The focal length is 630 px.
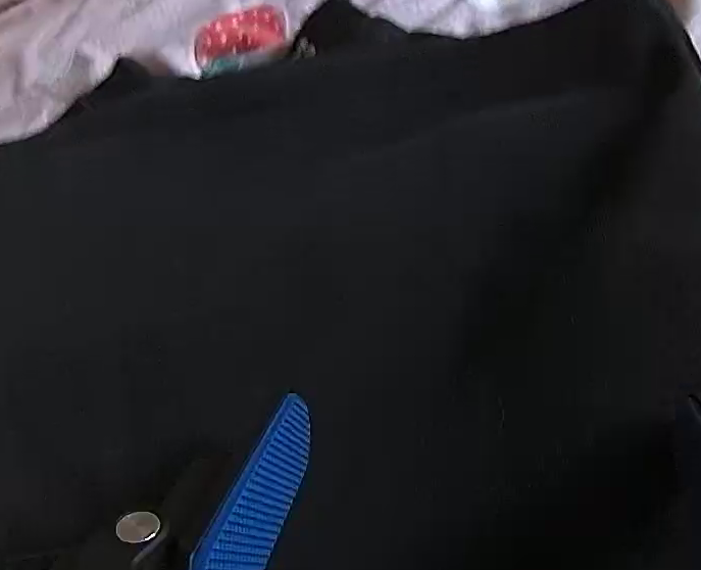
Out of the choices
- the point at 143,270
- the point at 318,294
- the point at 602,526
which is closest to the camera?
the point at 602,526

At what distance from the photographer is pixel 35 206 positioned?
249 mm

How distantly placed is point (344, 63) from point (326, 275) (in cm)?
10.7

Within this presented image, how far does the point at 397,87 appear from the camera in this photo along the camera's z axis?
22.6cm

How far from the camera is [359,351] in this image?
0.163 meters

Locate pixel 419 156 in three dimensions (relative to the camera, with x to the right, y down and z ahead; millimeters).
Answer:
(22, -41, 196)

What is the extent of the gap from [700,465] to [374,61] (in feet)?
0.644

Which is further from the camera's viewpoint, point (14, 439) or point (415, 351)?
point (14, 439)

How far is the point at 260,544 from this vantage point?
0.316 ft

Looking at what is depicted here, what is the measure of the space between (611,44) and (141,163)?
18.7cm

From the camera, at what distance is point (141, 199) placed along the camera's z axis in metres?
0.227

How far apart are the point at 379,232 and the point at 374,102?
0.068 m

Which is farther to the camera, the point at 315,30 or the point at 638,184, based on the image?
the point at 315,30

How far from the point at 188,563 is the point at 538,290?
110mm

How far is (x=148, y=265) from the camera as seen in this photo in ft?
0.668

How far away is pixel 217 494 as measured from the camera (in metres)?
0.090

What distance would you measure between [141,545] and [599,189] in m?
0.143

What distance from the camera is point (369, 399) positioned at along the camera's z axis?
0.155 meters

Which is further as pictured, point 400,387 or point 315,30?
point 315,30

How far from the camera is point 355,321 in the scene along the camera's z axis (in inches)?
6.63

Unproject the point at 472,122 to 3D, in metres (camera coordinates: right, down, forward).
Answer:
(0.039, -0.053, 0.198)

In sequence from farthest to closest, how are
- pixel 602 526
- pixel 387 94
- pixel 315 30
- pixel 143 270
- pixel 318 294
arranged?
pixel 315 30 > pixel 387 94 > pixel 143 270 > pixel 318 294 > pixel 602 526

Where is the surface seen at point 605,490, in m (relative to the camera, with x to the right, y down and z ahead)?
(0.054, 0.046, 0.124)
